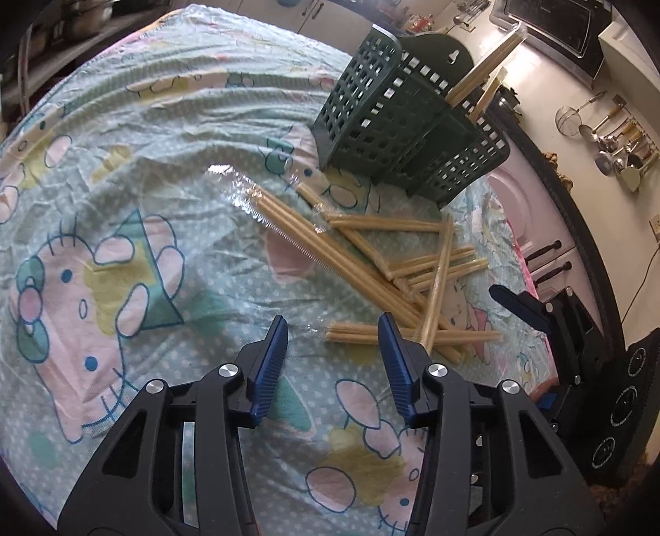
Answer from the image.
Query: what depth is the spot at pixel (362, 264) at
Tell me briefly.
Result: The spot at pixel (362, 264) sits 17.0 cm from the camera.
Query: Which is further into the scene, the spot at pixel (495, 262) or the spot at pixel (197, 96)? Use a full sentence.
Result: In this photo, of the spot at pixel (495, 262) and the spot at pixel (197, 96), the more distant one is the spot at pixel (495, 262).
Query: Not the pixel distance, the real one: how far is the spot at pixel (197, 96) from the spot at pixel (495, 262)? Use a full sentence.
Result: Between the spot at pixel (197, 96) and the spot at pixel (495, 262), the distance is 40.7 cm.
